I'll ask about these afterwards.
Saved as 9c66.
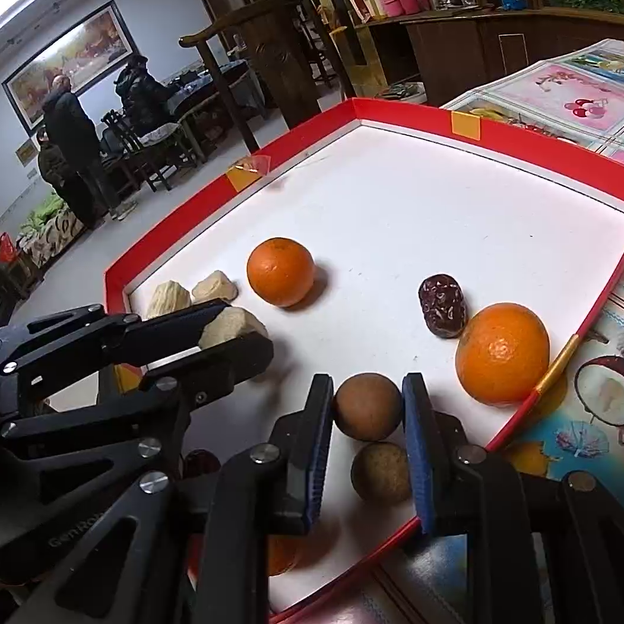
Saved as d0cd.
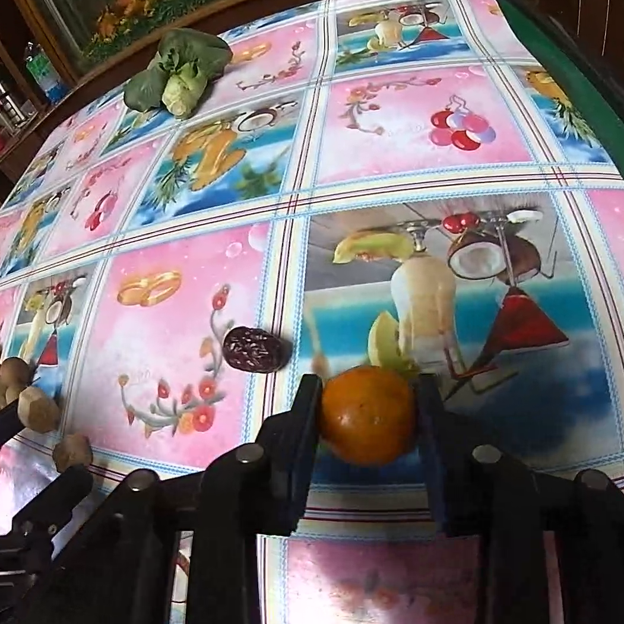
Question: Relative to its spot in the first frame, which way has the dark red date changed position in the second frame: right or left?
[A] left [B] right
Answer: [A]

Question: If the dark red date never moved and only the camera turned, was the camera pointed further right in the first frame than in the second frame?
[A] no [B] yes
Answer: [A]

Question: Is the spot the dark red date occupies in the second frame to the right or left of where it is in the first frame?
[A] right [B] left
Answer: [B]

